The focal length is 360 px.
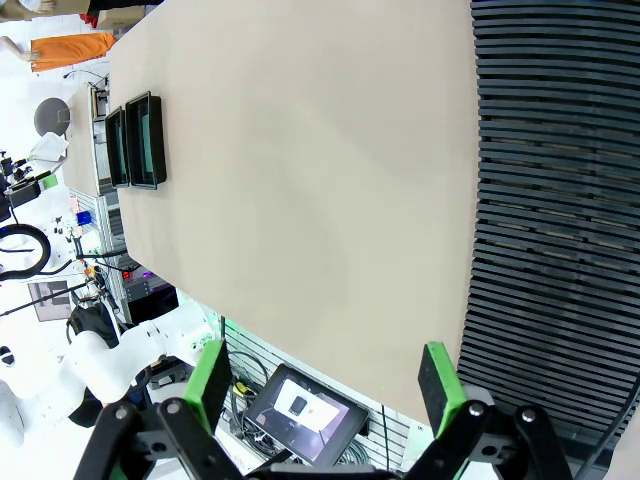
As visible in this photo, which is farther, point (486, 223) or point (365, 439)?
point (365, 439)

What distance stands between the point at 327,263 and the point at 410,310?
0.11 m

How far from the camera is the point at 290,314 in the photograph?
0.48m

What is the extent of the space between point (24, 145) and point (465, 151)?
3.46 metres

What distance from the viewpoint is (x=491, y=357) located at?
276 millimetres

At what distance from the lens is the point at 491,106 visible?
22.6 cm

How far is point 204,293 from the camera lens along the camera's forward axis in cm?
65.0

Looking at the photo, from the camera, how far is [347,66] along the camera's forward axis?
1.052 feet

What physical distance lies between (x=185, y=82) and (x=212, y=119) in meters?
0.11

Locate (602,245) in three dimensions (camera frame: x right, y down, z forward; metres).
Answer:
(0.199, -0.003, 0.197)

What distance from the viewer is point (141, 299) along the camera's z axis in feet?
6.92

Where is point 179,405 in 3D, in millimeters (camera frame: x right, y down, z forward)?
(-42, 47, 94)

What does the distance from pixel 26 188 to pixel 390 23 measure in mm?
638

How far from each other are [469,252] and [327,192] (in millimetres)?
165

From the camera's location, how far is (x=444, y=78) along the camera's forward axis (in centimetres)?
26.3

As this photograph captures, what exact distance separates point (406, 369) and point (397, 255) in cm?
13.2

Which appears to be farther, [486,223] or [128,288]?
[128,288]

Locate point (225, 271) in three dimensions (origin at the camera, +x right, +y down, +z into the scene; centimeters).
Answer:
(-15.5, 3.7, 57.2)

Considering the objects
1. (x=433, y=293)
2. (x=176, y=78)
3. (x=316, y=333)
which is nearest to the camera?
(x=433, y=293)

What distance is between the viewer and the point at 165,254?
2.402 ft

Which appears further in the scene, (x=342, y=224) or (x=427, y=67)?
(x=342, y=224)

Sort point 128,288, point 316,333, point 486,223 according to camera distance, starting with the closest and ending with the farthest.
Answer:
point 486,223 → point 316,333 → point 128,288

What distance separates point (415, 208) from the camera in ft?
1.04
